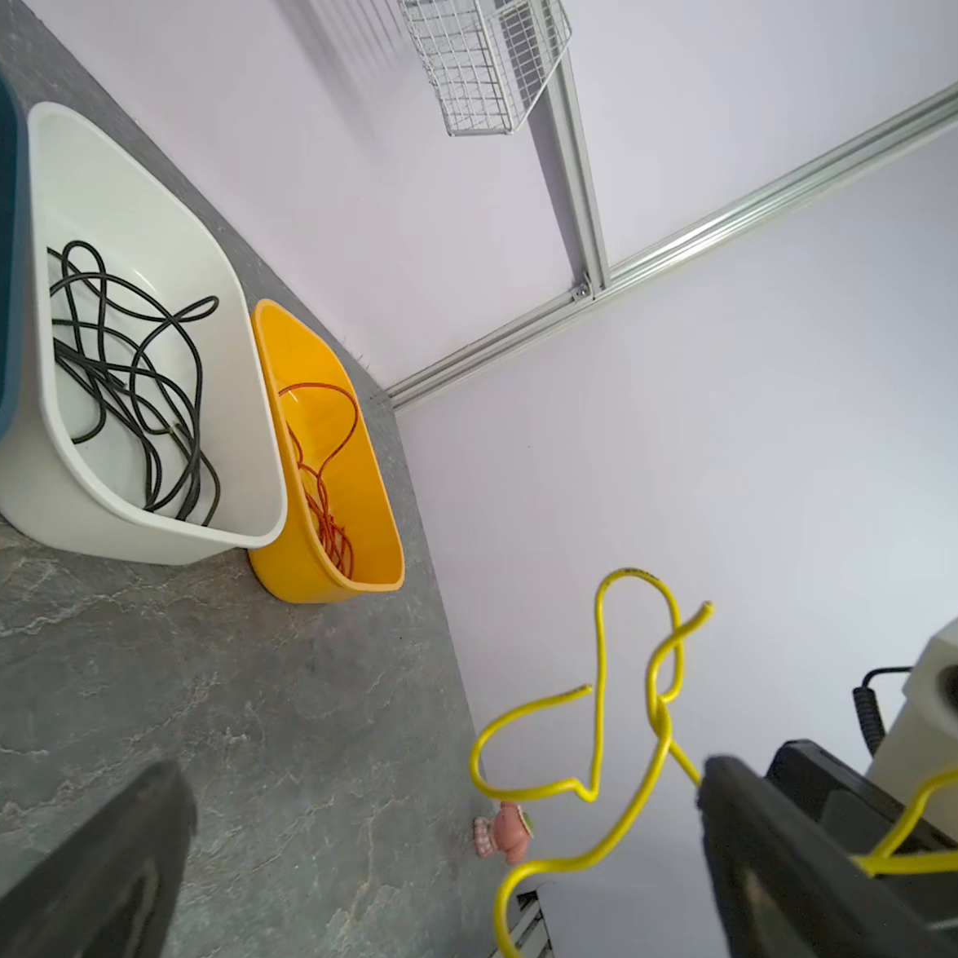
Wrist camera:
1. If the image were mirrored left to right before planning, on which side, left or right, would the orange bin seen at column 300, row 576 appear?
Right
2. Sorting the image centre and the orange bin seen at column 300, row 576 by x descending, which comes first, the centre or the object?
The centre
